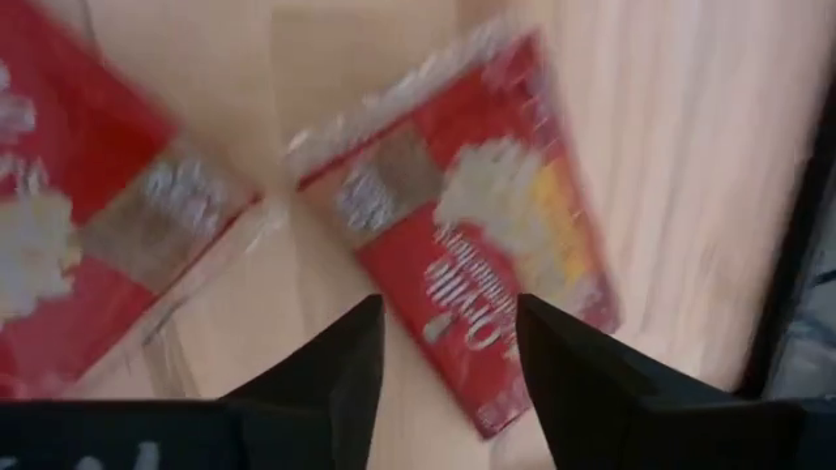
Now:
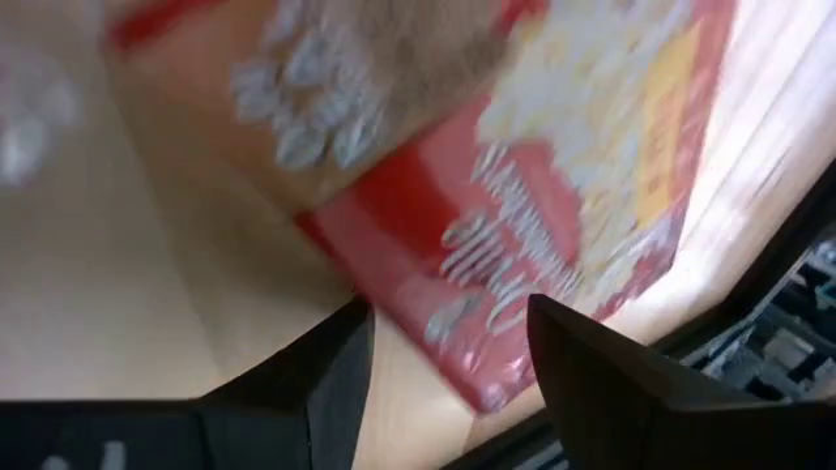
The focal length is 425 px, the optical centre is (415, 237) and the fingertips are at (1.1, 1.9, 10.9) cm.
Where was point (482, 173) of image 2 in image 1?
[441, 238]
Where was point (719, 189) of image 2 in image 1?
[655, 271]
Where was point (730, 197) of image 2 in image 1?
[673, 277]
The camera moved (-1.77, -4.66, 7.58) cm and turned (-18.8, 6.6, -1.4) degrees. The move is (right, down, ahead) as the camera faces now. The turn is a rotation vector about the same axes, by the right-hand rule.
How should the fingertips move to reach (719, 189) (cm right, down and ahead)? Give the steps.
In image 1: (655, 271)
Lens distortion: small
Without the rotation = (655, 271) rotated by (18.8, -6.6, 1.4) degrees = (600, 136)
Parallax in x = 600 - 719 = -119 px
Pixels from centre = 600 - 415 = 185 px
Depth = (focal length × move right - pixels from centre × move ahead) / parallax = (425 × (-1.77) - 185 × 7.58) / (-119) = (-752.25 - 1402.3) / (-119) = -2154.55 / (-119) = 18.1 cm
Right of the camera ≈ 13.1 cm
Down from the camera ≈ -2.1 cm
From the fingertips = (right, down, depth) - fingertips = (13.1, -2.1, 18.1) - (1.1, 1.9, 10.9) = (12.0, -4.0, 7.2) cm
Between the fingers? no
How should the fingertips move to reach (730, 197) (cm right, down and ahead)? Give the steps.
In image 1: (673, 277)
Lens distortion: small
Without the rotation = (673, 277) rotated by (18.8, -6.6, 1.4) degrees = (615, 143)
Parallax in x = 615 - 730 = -115 px
Pixels from centre = 615 - 415 = 200 px
Depth = (focal length × move right - pixels from centre × move ahead) / parallax = (425 × (-1.77) - 200 × 7.58) / (-115) = (-752.25 - 1516) / (-115) = -2268.25 / (-115) = 19.7 cm
Right of the camera ≈ 14.8 cm
Down from the camera ≈ -1.9 cm
From the fingertips = (right, down, depth) - fingertips = (14.8, -1.9, 19.7) - (1.1, 1.9, 10.9) = (13.7, -3.8, 8.8) cm
Between the fingers? no
